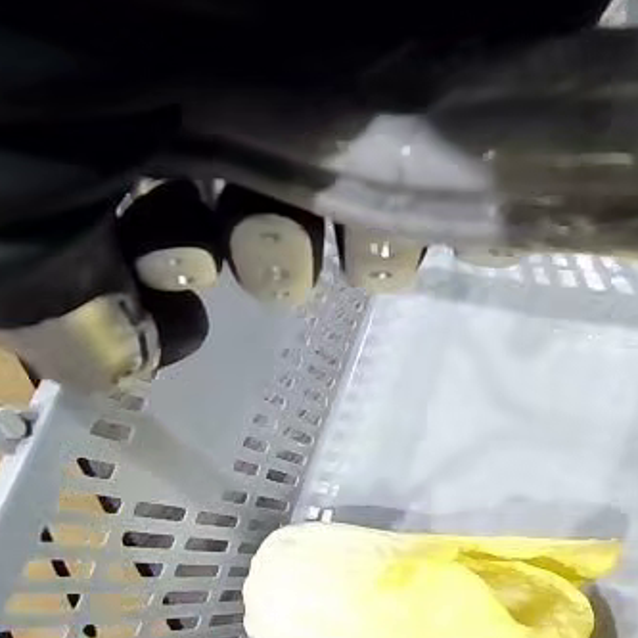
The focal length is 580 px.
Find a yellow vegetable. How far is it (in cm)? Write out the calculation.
Location: (455, 637)
Edges: (251, 635), (589, 635)
Apparent size = 589 - 251 = 338 px
Real size: about 15.8 cm
Depth = focal length * real size / apparent size = 580 * 15.8 / 338 = 27.1 cm
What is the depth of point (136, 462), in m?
0.252
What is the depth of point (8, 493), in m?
0.215
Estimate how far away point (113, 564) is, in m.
0.249
